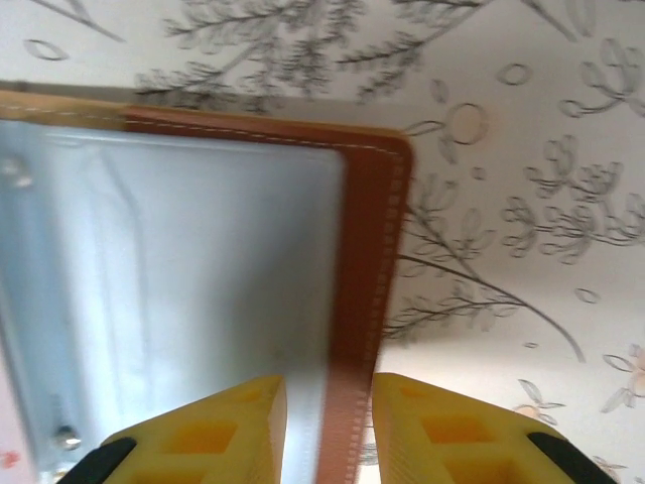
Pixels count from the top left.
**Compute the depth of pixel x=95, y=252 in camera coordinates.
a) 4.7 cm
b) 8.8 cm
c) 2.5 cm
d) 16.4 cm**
b) 8.8 cm

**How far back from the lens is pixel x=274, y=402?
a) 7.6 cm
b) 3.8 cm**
a) 7.6 cm

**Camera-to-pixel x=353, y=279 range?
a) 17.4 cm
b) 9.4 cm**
b) 9.4 cm

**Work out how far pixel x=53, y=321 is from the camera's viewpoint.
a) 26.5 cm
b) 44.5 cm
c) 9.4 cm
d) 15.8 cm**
c) 9.4 cm

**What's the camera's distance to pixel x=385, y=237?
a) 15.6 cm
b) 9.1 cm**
b) 9.1 cm

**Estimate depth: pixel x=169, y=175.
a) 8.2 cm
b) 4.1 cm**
a) 8.2 cm

